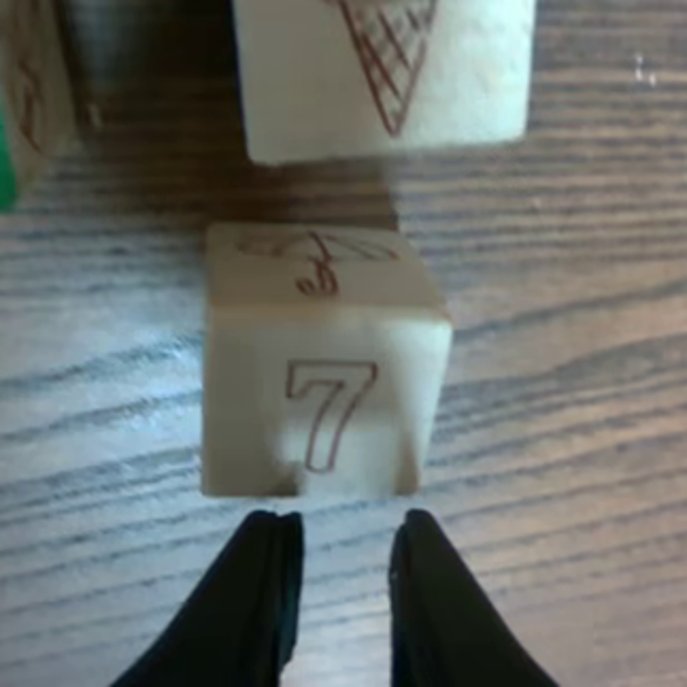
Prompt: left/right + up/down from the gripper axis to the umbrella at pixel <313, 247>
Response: 0.1 cm to the left / 3.6 cm up.

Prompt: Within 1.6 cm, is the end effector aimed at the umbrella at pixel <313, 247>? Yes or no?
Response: No.

